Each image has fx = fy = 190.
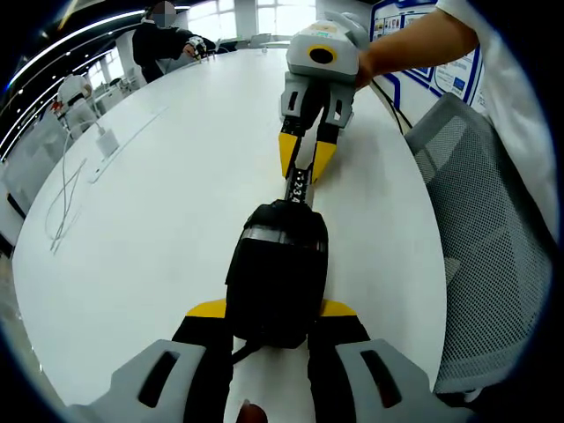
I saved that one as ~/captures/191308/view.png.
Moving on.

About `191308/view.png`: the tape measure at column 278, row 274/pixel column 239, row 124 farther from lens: pixel column 239, row 124
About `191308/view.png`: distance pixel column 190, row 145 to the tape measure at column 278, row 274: 27 centimetres
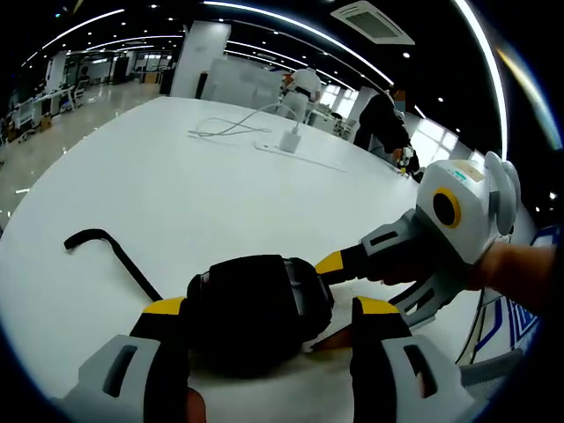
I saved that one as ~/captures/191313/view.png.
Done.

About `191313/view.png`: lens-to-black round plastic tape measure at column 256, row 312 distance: 7 centimetres
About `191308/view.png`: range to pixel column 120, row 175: 24 centimetres
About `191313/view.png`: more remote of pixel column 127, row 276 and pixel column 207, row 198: pixel column 207, row 198
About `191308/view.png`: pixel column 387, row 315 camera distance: 13 centimetres
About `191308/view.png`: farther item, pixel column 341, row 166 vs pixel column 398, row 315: pixel column 341, row 166
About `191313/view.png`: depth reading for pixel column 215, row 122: 51 centimetres
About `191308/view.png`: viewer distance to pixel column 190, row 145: 27 centimetres
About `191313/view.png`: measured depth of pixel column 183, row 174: 26 centimetres
